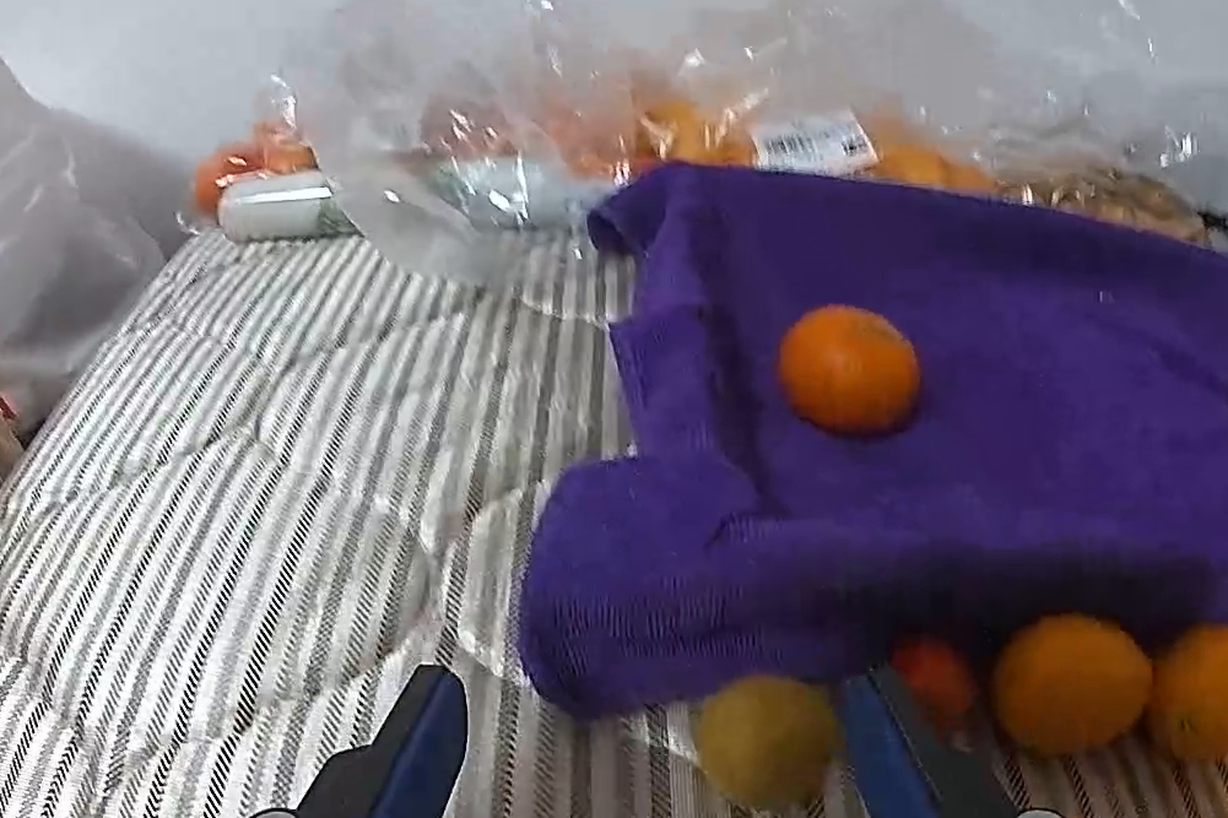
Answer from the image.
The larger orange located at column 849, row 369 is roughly 4.2 centimetres across.
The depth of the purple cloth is 21.9 centimetres.
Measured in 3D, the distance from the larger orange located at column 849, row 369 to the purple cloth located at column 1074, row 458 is 8.7 centimetres.
